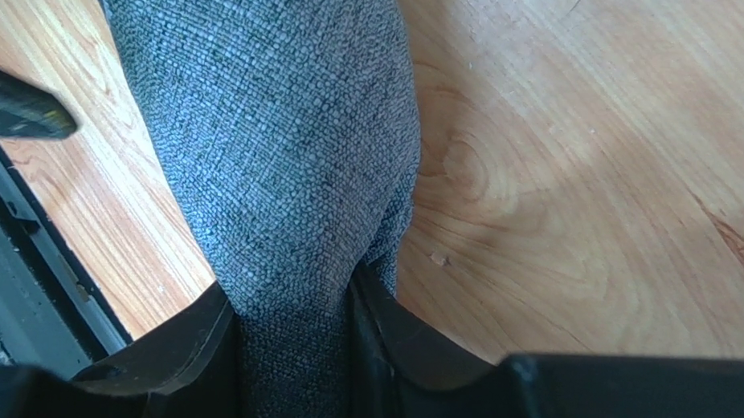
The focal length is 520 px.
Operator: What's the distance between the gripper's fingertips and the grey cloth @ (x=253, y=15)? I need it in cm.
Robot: 8 cm.
